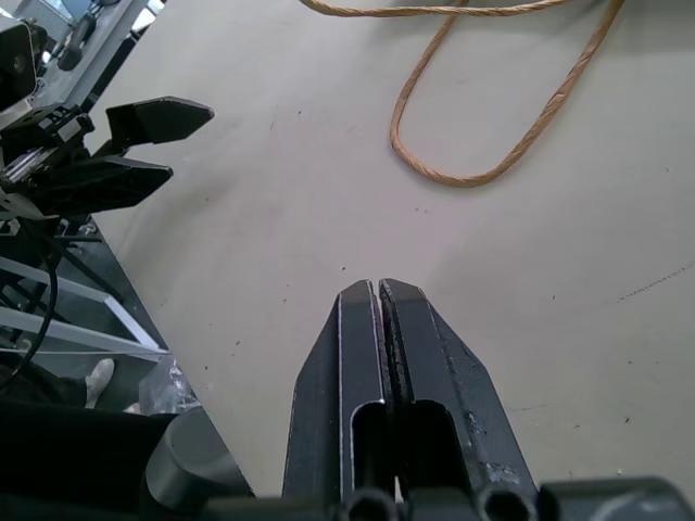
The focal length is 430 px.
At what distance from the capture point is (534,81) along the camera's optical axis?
158mm

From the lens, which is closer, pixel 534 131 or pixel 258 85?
pixel 534 131

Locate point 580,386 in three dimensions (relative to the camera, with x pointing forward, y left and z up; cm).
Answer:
(11.1, -6.2, -3.3)

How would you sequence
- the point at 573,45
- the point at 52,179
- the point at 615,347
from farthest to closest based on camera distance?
1. the point at 52,179
2. the point at 573,45
3. the point at 615,347

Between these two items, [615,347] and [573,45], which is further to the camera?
[573,45]

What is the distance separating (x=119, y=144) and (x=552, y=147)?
271 millimetres

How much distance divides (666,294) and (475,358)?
0.072 meters

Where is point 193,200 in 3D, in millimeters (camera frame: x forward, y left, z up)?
(284, 97, 39)

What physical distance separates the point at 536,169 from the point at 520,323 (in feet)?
0.176

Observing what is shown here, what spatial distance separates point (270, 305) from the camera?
199 mm

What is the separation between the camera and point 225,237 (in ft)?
0.802

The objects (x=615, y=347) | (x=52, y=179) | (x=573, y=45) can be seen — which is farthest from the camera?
(x=52, y=179)

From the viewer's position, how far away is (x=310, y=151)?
0.749ft

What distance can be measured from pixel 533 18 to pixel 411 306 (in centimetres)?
15.3

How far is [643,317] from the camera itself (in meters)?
0.109

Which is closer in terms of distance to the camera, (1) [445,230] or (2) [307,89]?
(1) [445,230]

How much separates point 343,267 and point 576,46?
0.119 metres

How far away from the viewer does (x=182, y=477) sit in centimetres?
28.9

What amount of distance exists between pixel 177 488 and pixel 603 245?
1.022 feet

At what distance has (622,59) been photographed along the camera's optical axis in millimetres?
140

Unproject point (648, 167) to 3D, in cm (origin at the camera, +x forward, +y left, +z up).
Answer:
(12.2, -8.9, 2.7)

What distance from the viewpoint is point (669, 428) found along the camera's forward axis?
9.8 centimetres

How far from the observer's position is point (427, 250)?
0.157 meters
